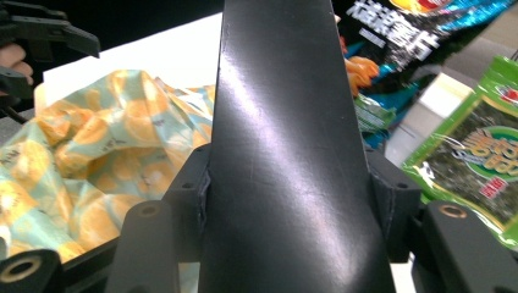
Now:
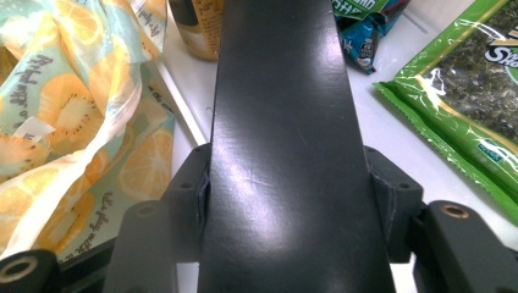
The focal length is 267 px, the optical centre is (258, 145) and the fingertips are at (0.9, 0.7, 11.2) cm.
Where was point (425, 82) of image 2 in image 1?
[420, 170]
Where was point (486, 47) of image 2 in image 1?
[452, 150]
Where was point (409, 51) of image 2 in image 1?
[407, 150]
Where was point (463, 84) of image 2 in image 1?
[443, 171]
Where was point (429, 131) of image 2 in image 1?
[428, 200]
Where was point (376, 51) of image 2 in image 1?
[386, 151]
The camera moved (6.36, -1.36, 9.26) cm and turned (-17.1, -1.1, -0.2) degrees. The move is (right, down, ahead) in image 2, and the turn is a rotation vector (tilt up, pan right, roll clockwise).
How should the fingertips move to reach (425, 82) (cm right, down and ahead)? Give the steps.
In image 1: (420, 170)
Lens distortion: small
With the camera's turn undone = (420, 170) rotated by (17.1, 1.1, 0.2) degrees = (430, 90)
Parallax in y = 90 − 82 = 8 px, too small to triangulate
Estimated depth ≈ 16.5 cm
Right of the camera ≈ 10.5 cm
Down from the camera ≈ -4.0 cm
Offset = (right, down, depth) − fingertips = (10.5, -4.0, 16.5) − (0.9, 0.7, 11.2) = (9.6, -4.7, 5.3) cm
Between the fingers? no
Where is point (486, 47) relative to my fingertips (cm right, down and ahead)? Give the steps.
In image 1: (452, 150)
Lens distortion: small
With the camera's turn undone = (452, 150) rotated by (17.1, 1.1, 0.2) degrees = (468, 69)
Parallax in y = 69 − 47 = 22 px
Pixels from centre = 69 − 145 = -76 px
Depth = (focal length × move down − pixels from centre × move ahead) ÷ parallax = (267 × (-1.36) − (-76) × 9.26) ÷ 22 = (-363.12 − (-703.76)) ÷ 22 = 340.64 ÷ 22 = 15.5 cm
Right of the camera ≈ 13.4 cm
Down from the camera ≈ -5.8 cm
Offset = (right, down, depth) − fingertips = (13.4, -5.8, 15.5) − (0.9, 0.7, 11.2) = (12.5, -6.5, 4.3) cm
Between the fingers? no
